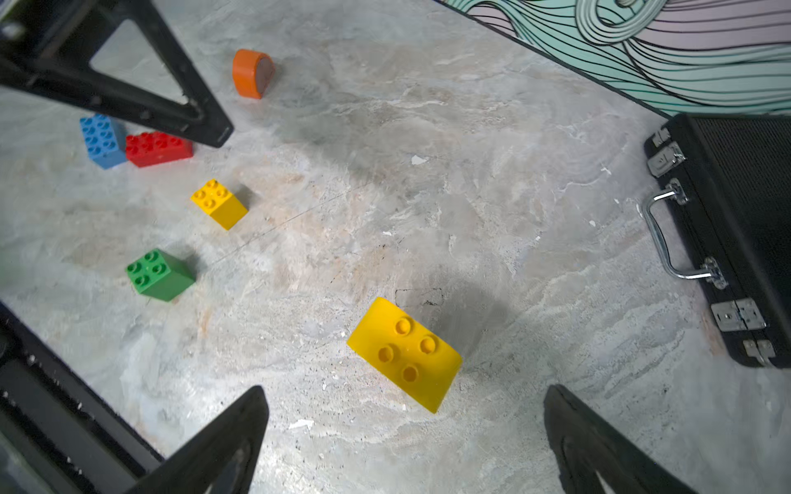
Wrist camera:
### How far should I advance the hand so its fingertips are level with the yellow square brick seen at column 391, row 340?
5.3 cm

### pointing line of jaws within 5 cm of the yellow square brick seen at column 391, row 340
Yes

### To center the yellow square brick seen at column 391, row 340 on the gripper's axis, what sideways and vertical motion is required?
Left 0.7 cm, down 2.6 cm

